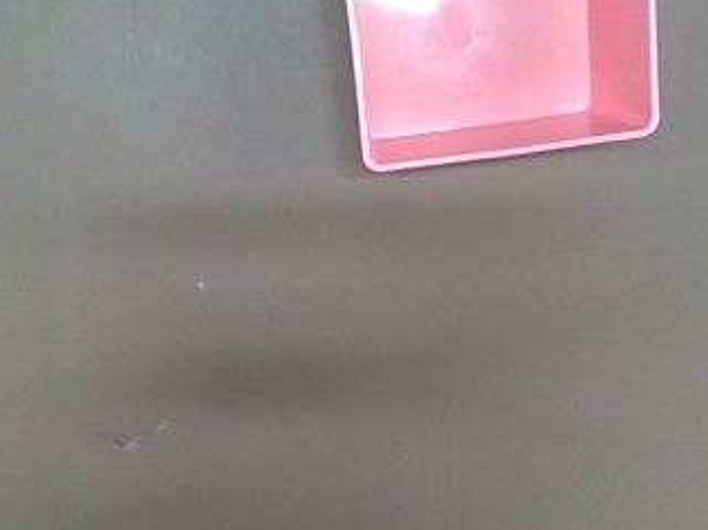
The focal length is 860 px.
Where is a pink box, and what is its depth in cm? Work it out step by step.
Location: (499, 30)
Opposite edges: (354, 56), (656, 14)
Apparent span = √((656 - 354)² + (56 - 14)²) = 305 px
Physical span ≈ 15.3 cm
Distance from the camera = focal length × physical span / apparent span = 860 × 15.3 / 305 = 43.1 cm
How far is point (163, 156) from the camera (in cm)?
49.1
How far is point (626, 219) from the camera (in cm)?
49.8
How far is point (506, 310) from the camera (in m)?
0.513
